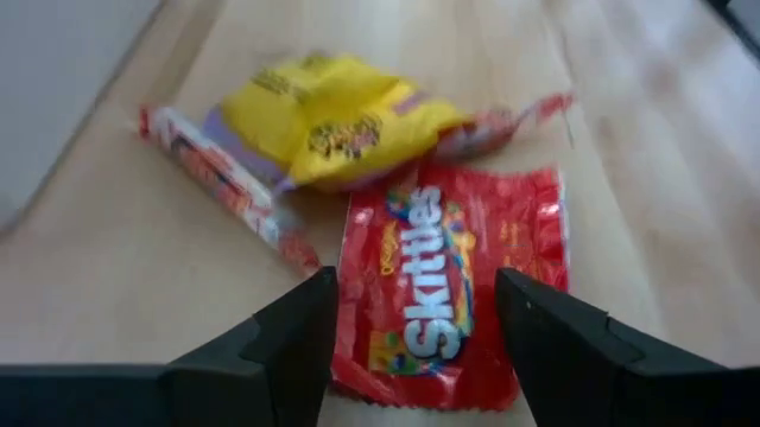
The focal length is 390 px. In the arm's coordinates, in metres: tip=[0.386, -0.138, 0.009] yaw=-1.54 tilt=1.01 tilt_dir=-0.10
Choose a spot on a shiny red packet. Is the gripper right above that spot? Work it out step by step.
Shiny red packet: pixel (457, 285)
Where the gripper would land: (418, 283)
Gap right in the picture ≈ 0.011 m
Gap up in the picture ≈ 0.001 m
Picture right, in the arm's axes = (cos(yaw), sin(yaw)) = (cos(-1.54), sin(-1.54)) = (0.031, -1.000)
Picture up, in the arm's axes = (-sin(yaw), cos(yaw)) = (1.000, 0.031)
Move = gap right · picture right + gap up · picture up = 0.011 · (0.031, -1.000) + 0.001 · (1.000, 0.031) = (0.001, -0.011) m
Goal = tip + move = (0.386, -0.138) + (0.001, -0.011) = (0.387, -0.149) m
Distance to move = √(0.001² + (-0.011)²) = 0.011 m
Lined up (within 0.02 m)? 0.011 < 0.02, so yes
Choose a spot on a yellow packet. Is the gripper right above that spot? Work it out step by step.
Yellow packet: pixel (339, 119)
Where the gripper would land: (418, 283)
Gap right in the picture ≈ -0.028 m
Gap up in the picture ≈ 0.047 m
Picture right, in the arm's axes = (cos(yaw), sin(yaw)) = (cos(-1.54), sin(-1.54)) = (0.031, -1.000)
Picture up, in the arm's axes = (-sin(yaw), cos(yaw)) = (1.000, 0.031)
Move = gap right · picture right + gap up · picture up = -0.028 · (0.031, -1.000) + 0.047 · (1.000, 0.031) = (0.046, 0.029) m
Goal = tip + move = (0.386, -0.138) + (0.046, 0.029) = (0.432, -0.109) m
Distance to move = √(0.046² + 0.029²) = 0.054 m
Lined up (within 0.02 m)? 0.054 ≥ 0.02, so no
